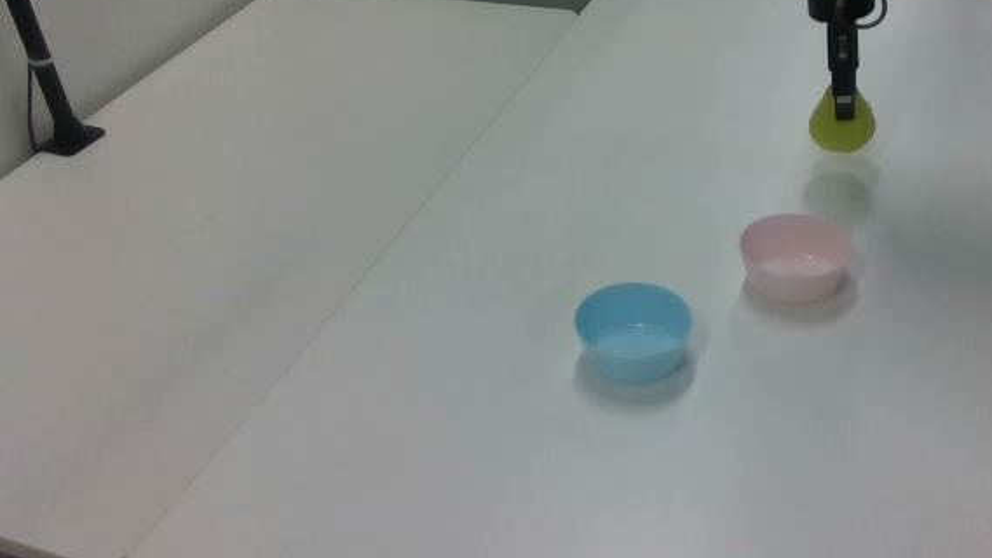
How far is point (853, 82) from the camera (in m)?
1.21
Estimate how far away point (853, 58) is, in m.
1.19
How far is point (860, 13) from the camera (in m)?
1.19
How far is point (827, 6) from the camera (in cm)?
118.9
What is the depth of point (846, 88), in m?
1.22
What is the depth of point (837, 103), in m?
1.26
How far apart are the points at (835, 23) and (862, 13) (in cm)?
3.0
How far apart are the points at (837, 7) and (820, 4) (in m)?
0.02
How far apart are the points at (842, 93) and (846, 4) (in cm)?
10.2
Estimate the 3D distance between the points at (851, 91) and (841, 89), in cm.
1.2
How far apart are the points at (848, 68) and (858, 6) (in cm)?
6.9
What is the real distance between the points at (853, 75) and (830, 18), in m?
0.07
